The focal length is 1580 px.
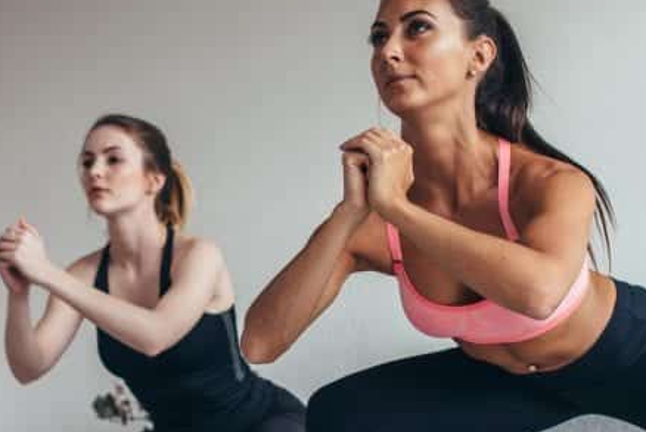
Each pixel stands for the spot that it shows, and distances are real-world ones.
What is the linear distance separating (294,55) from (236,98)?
0.24 metres

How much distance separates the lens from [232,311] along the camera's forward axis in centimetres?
339

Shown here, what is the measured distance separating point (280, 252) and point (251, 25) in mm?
802

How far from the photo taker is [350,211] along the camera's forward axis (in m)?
2.20

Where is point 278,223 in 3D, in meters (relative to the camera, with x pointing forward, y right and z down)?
(5.01, -0.14, 0.02)

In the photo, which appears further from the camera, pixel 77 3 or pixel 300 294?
pixel 77 3

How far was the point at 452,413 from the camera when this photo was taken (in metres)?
2.31

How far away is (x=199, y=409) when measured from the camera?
3.20 m

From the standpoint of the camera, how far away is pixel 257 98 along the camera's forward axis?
5175 mm

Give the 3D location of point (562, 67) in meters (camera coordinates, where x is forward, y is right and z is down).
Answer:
(4.58, 0.69, -0.43)

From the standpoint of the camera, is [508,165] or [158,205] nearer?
[508,165]

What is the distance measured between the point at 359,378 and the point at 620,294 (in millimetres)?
427

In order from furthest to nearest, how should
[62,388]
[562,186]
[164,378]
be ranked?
[62,388] → [164,378] → [562,186]

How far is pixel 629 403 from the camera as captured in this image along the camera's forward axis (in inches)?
88.1

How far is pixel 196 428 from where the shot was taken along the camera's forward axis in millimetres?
3206

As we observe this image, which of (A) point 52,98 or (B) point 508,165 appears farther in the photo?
(A) point 52,98

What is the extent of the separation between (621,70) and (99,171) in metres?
1.69

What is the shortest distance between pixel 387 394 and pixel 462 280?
0.31 metres

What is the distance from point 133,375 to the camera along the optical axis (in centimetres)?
323

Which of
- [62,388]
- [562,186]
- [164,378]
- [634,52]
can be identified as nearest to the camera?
[562,186]

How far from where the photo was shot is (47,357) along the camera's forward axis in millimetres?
3429

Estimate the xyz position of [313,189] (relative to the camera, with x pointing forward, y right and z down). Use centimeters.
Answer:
(496, -3, -8)

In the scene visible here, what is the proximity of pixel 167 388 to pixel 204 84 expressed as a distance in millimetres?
2261
